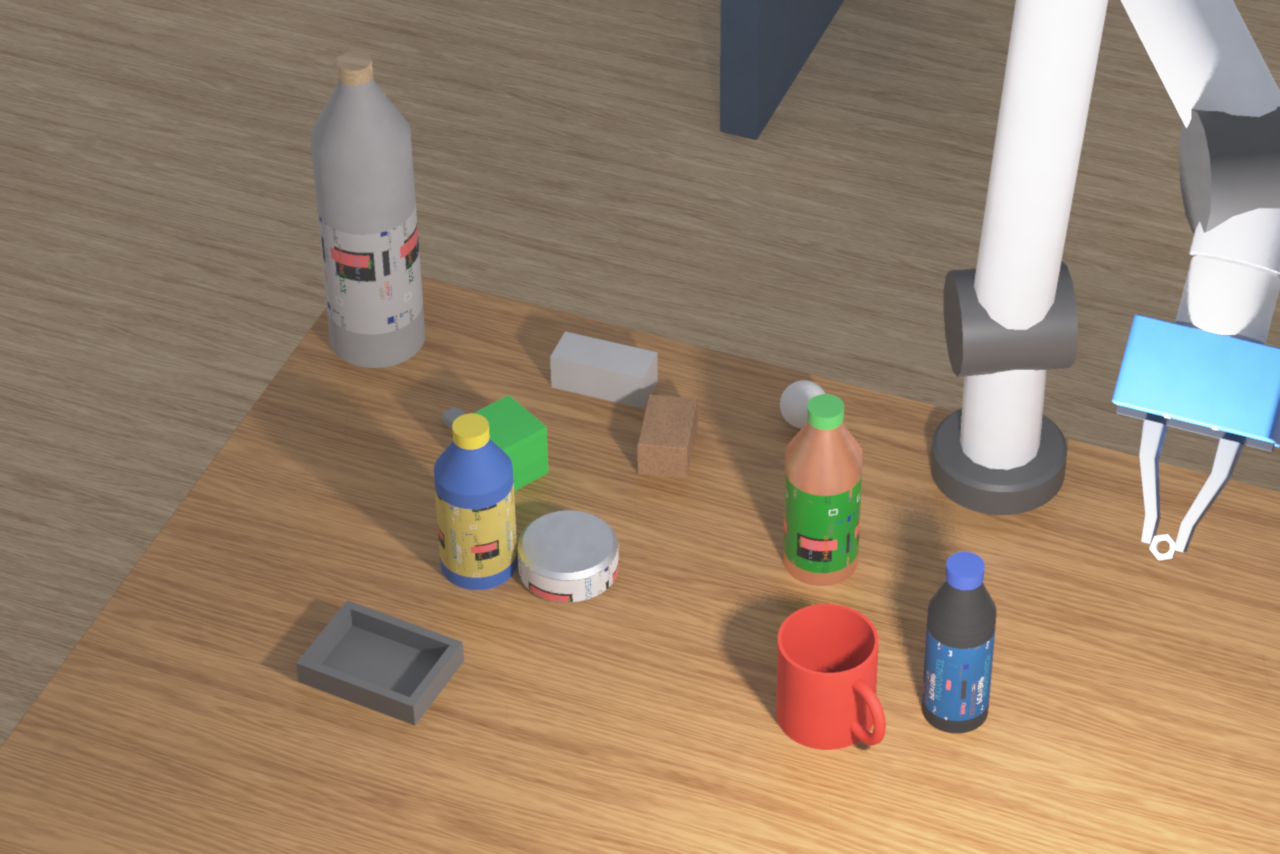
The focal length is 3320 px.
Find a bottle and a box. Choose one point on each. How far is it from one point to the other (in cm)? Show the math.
Bottle: pixel (475, 508), depth ≈ 275.0 cm
Box: pixel (667, 436), depth ≈ 290.1 cm
Offset across the image ≈ 17.1 cm
Depth offset = 290.1 - 275.0 = 15.1 cm
Total distance = √(offset across the image² + depth offset²) = √(17.1² + 15.1²) = 22.8 cm
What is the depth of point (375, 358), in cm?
302.3
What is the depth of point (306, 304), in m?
4.172
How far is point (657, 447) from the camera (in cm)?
289.3
